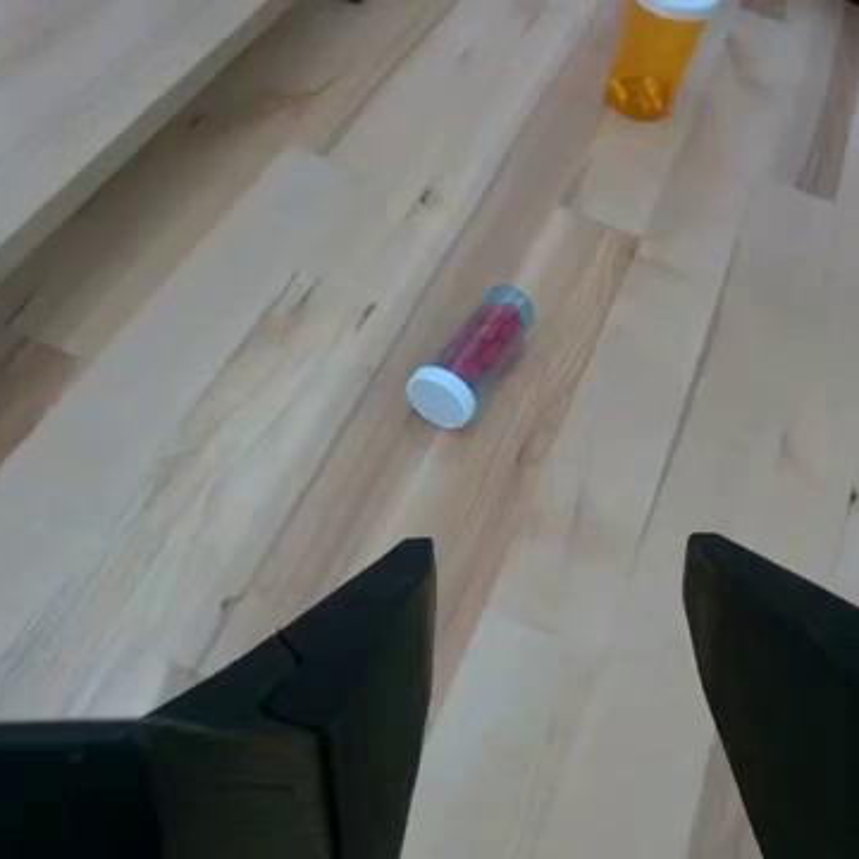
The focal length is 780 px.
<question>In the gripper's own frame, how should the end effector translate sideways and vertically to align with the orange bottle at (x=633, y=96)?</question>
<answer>66 mm to the right, 86 mm up</answer>
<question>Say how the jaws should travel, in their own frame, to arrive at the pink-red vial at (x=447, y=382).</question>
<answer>26 mm to the left, 23 mm down, 179 mm forward</answer>
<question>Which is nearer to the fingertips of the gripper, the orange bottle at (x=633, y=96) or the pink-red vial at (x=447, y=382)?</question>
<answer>the pink-red vial</answer>
